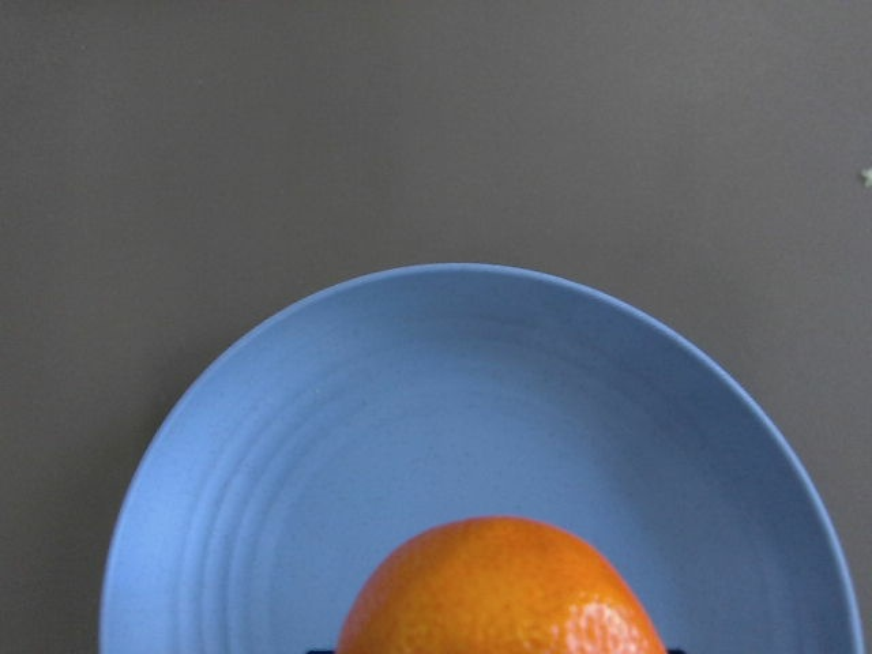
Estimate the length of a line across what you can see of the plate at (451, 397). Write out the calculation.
Actual span: about 20.9 cm
Edges: (143, 459), (796, 459)
Span in pixels = 796 - 143 = 653 px
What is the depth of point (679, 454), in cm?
20.9
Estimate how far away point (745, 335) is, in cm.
21.7
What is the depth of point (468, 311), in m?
0.210
